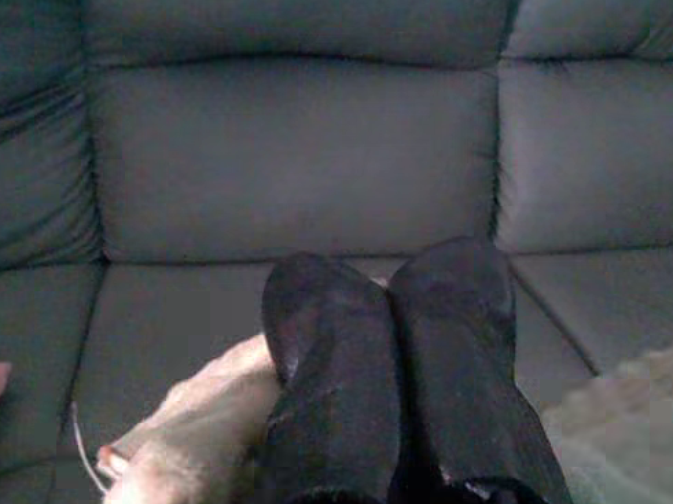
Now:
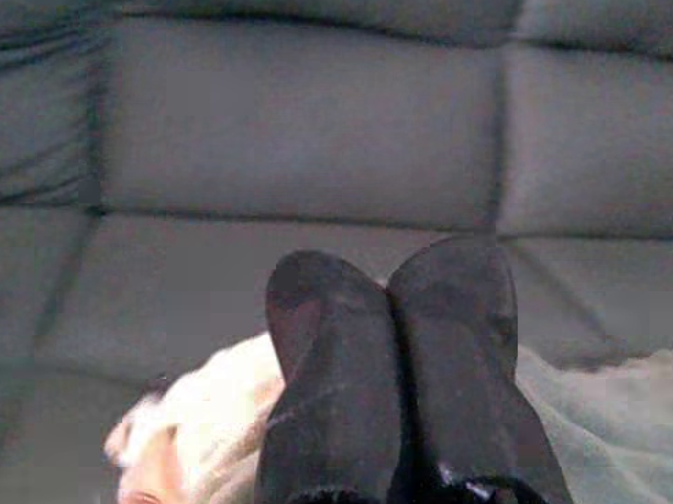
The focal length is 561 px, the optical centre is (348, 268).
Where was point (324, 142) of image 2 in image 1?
[320, 180]
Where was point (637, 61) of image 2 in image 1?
[638, 65]
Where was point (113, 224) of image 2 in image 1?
[121, 278]
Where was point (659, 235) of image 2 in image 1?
[659, 242]
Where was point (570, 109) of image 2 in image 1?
[567, 123]
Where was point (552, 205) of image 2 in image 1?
[550, 221]
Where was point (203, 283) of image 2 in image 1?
[209, 345]
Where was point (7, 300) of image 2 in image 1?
[29, 383]
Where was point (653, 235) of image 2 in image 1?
[652, 242]
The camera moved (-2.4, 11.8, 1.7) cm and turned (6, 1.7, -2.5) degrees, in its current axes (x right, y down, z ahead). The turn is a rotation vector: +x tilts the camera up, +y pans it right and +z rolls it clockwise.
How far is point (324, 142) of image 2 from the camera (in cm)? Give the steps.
Match in image 1: (320, 180)
Lens distortion: small
Without the rotation = (320, 180) rotated by (-6, -1.7, 2.5) degrees = (306, 238)
Disparity in y = 238 − 142 = 96 px
Pixels from centre = 238 − 268 = -30 px
Depth = (focal length × move down − pixels from centre × move ahead) / disparity = (561 × 11.8 − (-30) × 1.7) / 96 = (6619.8 − (-51)) / 96 = 6670.8 / 96 = 69.5 cm
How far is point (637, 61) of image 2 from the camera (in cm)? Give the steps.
Match in image 1: (638, 65)
Lens distortion: small
Without the rotation = (638, 65) rotated by (-6, -1.7, 2.5) degrees = (616, 143)
Disparity in y = 143 − 61 = 82 px
Pixels from centre = 143 − 268 = -125 px
Depth = (focal length × move down − pixels from centre × move ahead) / disparity = (561 × 11.8 − (-125) × 1.7) / 82 = (6619.8 − (-212.5)) / 82 = 6832.3 / 82 = 83.3 cm
